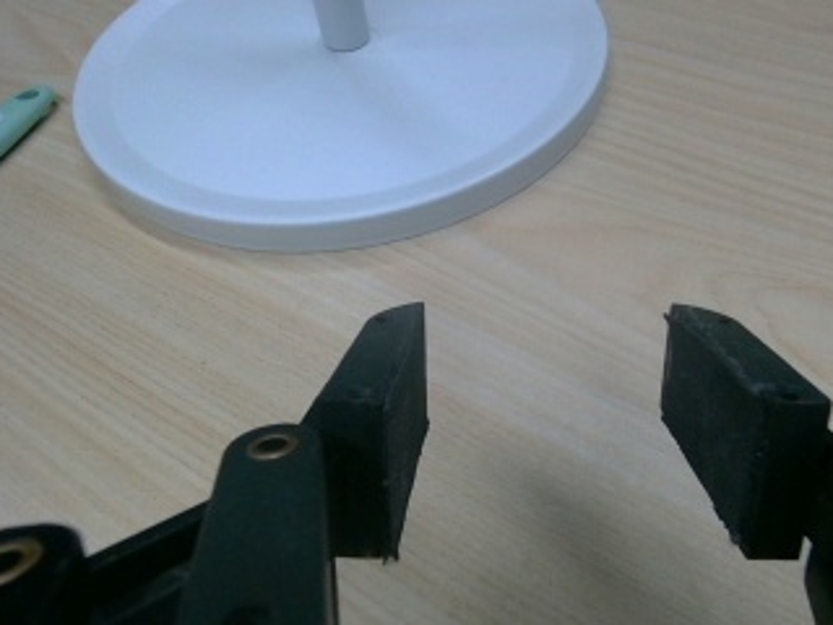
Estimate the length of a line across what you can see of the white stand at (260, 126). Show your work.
Real size ≈ 18.2 cm
Endpoints: (76, 126), (587, 126)
Size in the image = 587 - 76 = 511 px
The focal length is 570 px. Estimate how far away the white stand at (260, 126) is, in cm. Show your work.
Depth = focal length * real size / size in the image = 570 * 18.2 / 511 = 20.3 cm
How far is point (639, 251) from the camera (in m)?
0.175
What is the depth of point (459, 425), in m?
0.145
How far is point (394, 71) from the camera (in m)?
0.216
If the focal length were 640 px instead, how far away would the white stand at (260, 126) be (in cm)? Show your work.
Depth = focal length * real size / size in the image = 640 * 18.2 / 511 = 22.8 cm
